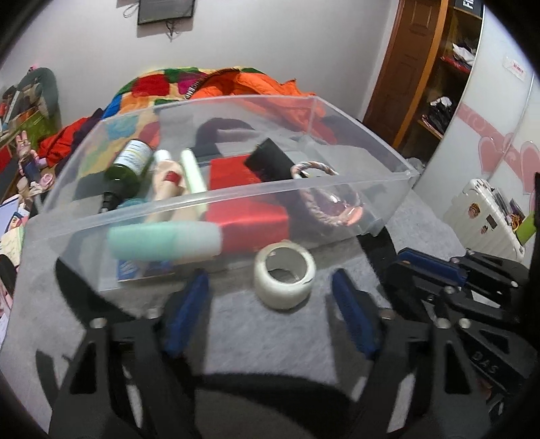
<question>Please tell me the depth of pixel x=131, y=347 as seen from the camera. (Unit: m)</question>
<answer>0.056 metres</answer>
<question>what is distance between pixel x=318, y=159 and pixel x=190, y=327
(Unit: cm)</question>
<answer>22.9 centimetres</answer>
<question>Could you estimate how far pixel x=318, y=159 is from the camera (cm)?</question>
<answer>24.8 centimetres</answer>
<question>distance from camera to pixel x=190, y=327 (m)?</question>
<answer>0.080 metres</answer>
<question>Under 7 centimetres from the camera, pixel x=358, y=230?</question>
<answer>No</answer>
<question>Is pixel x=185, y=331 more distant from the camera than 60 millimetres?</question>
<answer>Yes</answer>
